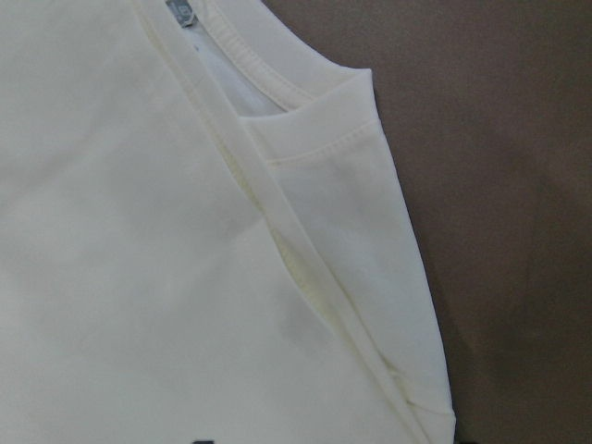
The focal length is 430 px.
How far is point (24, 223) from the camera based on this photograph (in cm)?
22.5

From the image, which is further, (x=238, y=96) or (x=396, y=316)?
(x=238, y=96)

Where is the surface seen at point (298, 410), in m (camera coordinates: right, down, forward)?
(0.000, 0.080, 0.180)

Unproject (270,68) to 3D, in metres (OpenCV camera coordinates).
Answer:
(-0.012, -0.069, 0.194)

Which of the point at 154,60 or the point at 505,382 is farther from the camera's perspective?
the point at 154,60

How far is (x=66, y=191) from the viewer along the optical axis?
219 millimetres

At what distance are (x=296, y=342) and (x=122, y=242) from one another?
98 mm

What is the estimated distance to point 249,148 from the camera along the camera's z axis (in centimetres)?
19.4

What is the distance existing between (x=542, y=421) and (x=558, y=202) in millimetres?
82

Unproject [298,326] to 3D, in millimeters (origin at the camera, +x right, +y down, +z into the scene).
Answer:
(0, 45, 182)

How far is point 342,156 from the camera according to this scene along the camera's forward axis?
18.3 centimetres

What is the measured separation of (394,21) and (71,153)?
0.555ft

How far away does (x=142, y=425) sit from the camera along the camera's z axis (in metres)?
0.20

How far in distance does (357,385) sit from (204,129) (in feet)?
0.43

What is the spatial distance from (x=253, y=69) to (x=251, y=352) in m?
0.13

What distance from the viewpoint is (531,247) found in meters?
0.16

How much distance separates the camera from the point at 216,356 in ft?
0.62

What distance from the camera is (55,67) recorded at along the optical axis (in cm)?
22.5

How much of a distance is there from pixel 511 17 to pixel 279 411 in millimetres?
187

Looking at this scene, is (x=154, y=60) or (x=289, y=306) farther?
(x=154, y=60)

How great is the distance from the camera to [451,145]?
17.3 cm
